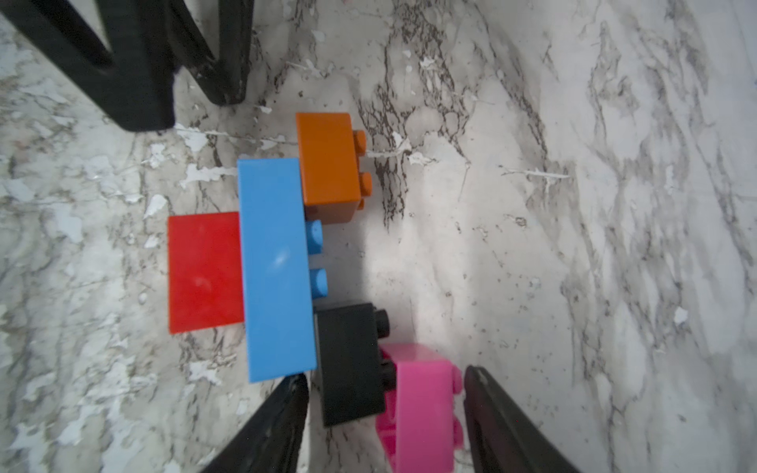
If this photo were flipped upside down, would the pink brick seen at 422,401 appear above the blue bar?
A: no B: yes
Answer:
B
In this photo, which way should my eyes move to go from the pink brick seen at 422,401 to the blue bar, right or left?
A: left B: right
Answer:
A
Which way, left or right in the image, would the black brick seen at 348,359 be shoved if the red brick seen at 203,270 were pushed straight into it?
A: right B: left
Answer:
A
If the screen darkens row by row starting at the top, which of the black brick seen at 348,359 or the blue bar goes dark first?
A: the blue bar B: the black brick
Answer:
A
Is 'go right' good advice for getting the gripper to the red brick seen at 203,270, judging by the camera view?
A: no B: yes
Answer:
A
